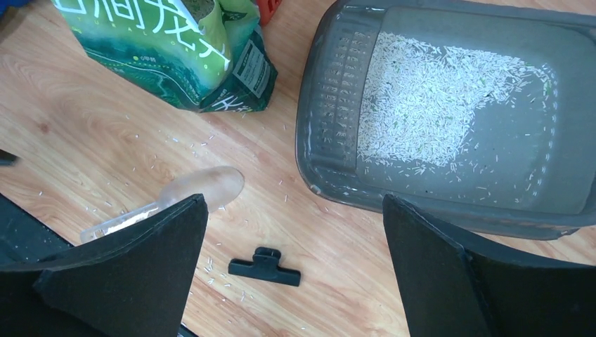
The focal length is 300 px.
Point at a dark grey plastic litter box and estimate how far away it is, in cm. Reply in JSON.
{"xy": [533, 156], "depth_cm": 40.5}
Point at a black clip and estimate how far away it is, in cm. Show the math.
Position in the image: (263, 269)
Edges: (263, 279), (269, 247)
Span in pixels = sqrt((269 - 263)^2 + (279 - 247)^2) = 33 px
Actual span: about 4.4 cm
Depth = focal length * actual span / span in pixels = 300 * 4.4 / 33 = 40.0 cm
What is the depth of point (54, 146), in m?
0.439
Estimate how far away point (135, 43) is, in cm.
28.6
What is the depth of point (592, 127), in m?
0.346
